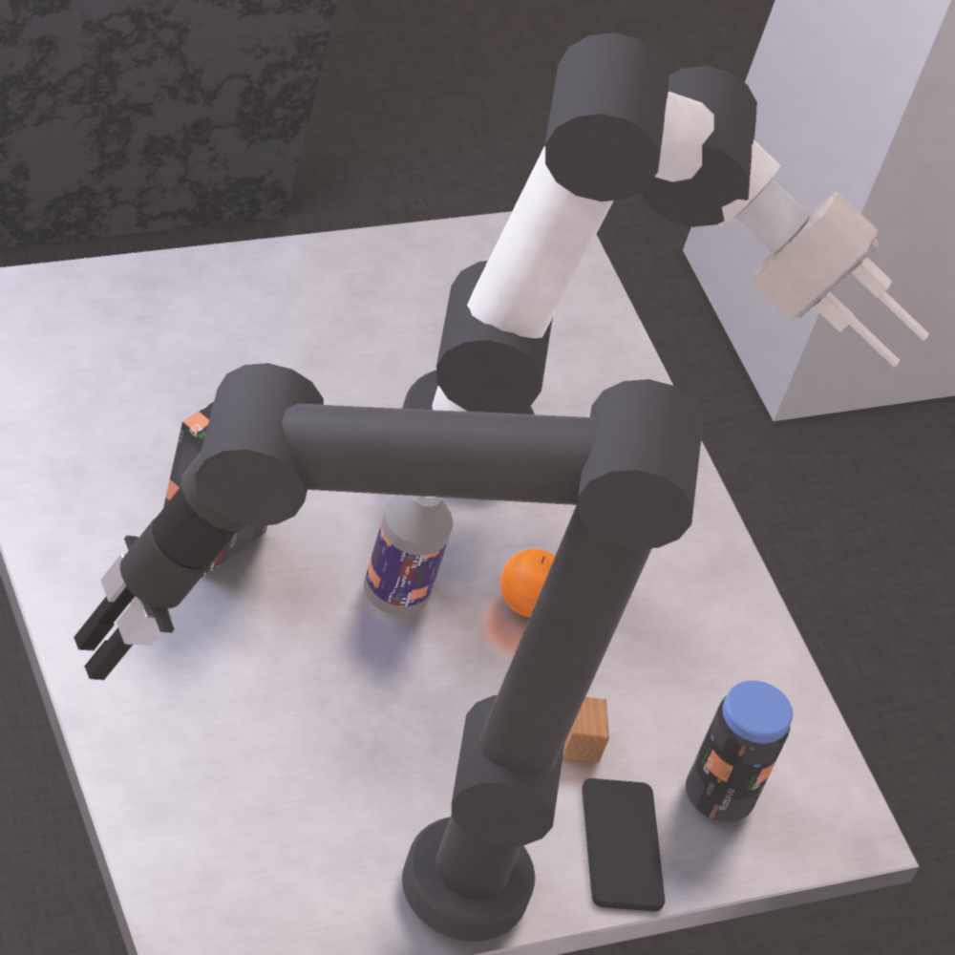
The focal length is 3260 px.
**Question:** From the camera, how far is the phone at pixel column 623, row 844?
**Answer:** 3.07 m

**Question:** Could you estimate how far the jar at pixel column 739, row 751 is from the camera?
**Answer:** 3.03 m

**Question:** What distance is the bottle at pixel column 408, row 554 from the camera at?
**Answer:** 3.13 m

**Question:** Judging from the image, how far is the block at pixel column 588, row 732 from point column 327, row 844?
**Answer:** 0.28 m

